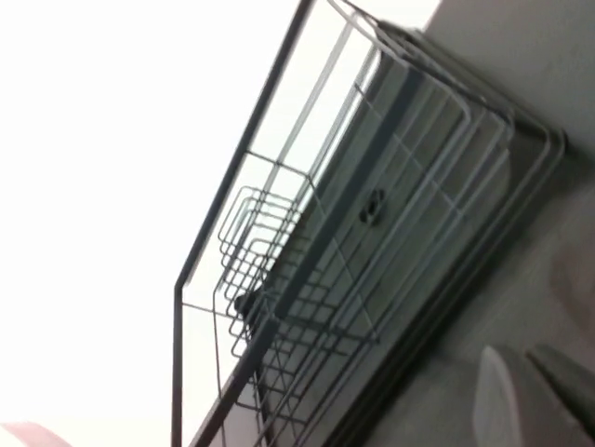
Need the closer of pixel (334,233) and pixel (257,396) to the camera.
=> pixel (334,233)
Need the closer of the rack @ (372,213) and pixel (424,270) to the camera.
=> pixel (424,270)
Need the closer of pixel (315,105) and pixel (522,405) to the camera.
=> pixel (522,405)
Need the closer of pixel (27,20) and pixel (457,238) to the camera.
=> pixel (457,238)
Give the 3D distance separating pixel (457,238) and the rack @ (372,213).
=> about 0.135 meters
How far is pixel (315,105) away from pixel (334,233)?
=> about 0.325 meters
